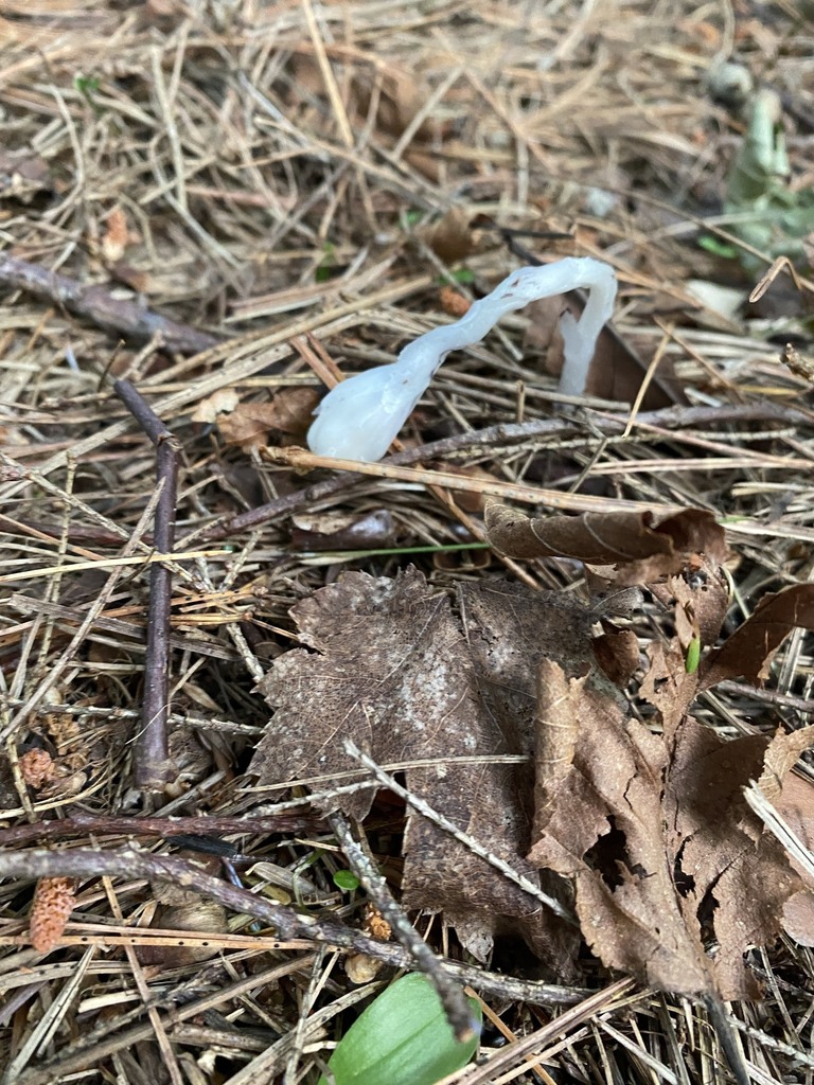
Q1. How wide does the hand have to open to take the brown plant debris at (x=50, y=911)?
A1. 7 mm

Q2. Please tell me the depth of the dark brown stick at (x=159, y=602) as seen from the camera.
A) 206 mm B) 423 mm
A2. A) 206 mm

Q3. how long is the brown plant debris at (x=50, y=911) actually, not in the image
A3. 14 mm

Q4. How much is the distance from the brown plant debris at (x=50, y=911) to the dark brown stick at (x=159, y=602)?
A) 130 mm B) 32 mm C) 64 mm D) 262 mm
A4. C) 64 mm

Q5. What's the grasp width for the dark brown stick at (x=159, y=602)?
A5. 5 mm

